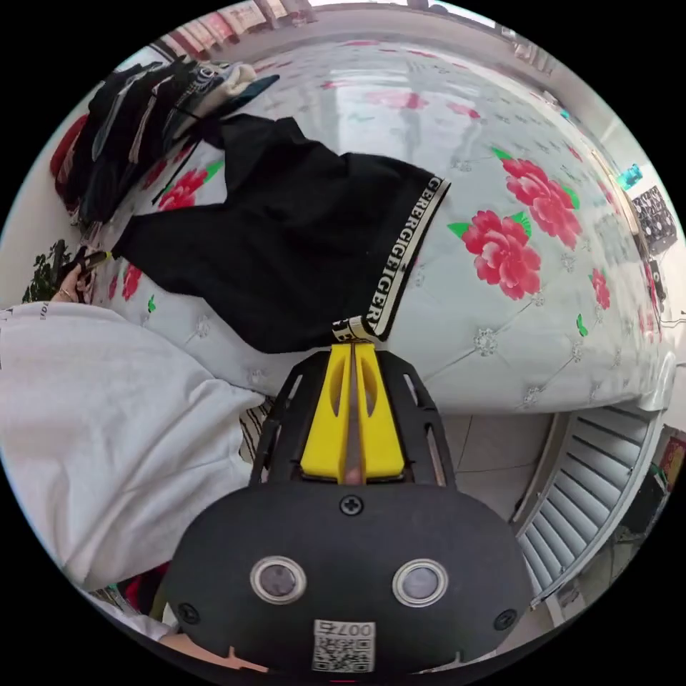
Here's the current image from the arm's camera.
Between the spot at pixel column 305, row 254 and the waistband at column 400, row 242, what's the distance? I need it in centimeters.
My estimate is 12 centimeters.

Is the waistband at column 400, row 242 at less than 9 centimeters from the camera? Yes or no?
No.

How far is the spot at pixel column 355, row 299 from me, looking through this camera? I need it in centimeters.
Close to 23 centimeters.

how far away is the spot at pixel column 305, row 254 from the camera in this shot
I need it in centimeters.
The camera is 25 centimeters from the spot at pixel column 305, row 254.

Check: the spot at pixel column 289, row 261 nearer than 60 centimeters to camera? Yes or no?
Yes.

